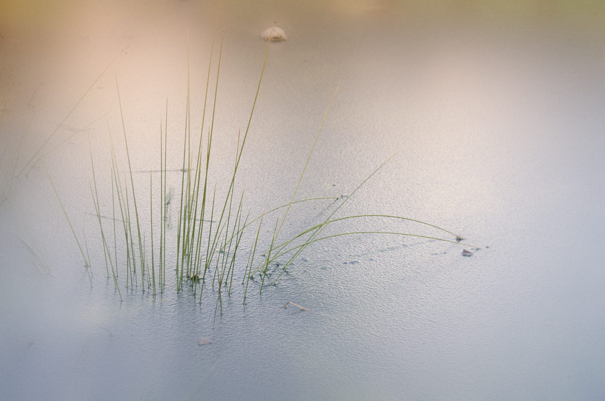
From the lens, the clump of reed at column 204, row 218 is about 1.50m away.
